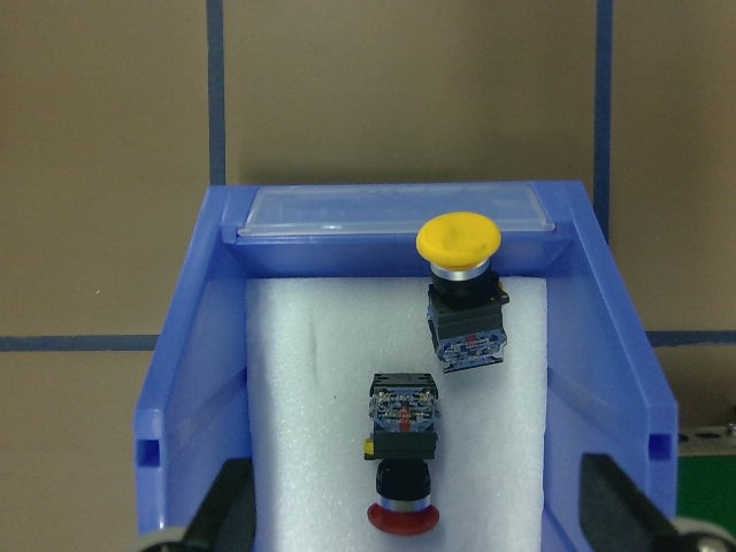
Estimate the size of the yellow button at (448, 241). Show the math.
Actual size ≈ 3.7 cm
Edges: (416, 241), (499, 241)
Size in pixels = 499 − 416 = 83 px
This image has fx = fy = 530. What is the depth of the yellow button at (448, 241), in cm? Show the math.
Depth = focal length × actual size / size in pixels = 530 × 3.7 / 83 = 23.6 cm
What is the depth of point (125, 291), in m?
0.337
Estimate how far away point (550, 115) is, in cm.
32.9
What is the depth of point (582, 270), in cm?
25.3
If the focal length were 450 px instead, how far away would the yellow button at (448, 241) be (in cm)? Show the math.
Depth = focal length × actual size / size in pixels = 450 × 3.7 / 83 = 20.1 cm
